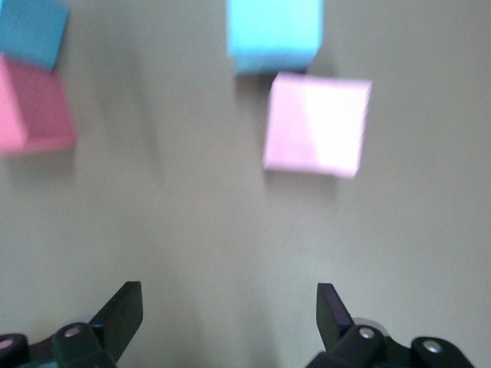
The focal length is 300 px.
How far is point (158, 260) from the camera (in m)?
0.282
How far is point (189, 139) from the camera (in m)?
0.264
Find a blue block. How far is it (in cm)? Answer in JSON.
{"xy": [33, 24], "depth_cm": 22.3}
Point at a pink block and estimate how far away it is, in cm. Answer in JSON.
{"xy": [317, 114], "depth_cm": 20.1}
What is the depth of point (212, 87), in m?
0.257
